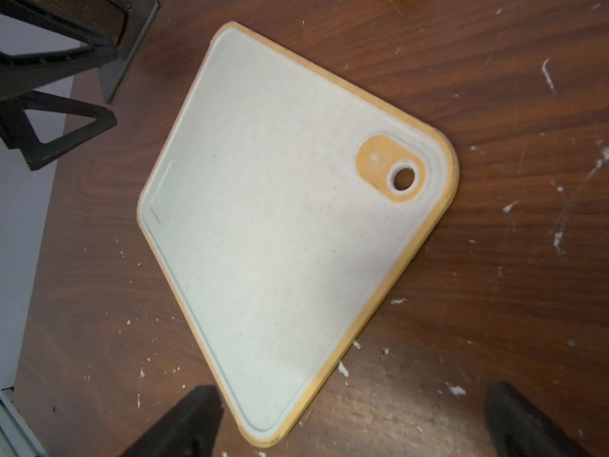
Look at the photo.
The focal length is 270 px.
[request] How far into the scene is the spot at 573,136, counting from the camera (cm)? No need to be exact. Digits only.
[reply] 10
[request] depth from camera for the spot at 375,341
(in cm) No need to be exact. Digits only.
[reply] 14
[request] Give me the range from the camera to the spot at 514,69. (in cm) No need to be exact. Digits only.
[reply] 12
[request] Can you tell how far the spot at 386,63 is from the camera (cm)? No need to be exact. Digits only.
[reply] 16
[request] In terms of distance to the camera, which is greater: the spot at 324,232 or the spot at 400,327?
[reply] spot at 324,232
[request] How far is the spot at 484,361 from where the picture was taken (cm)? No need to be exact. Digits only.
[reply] 11
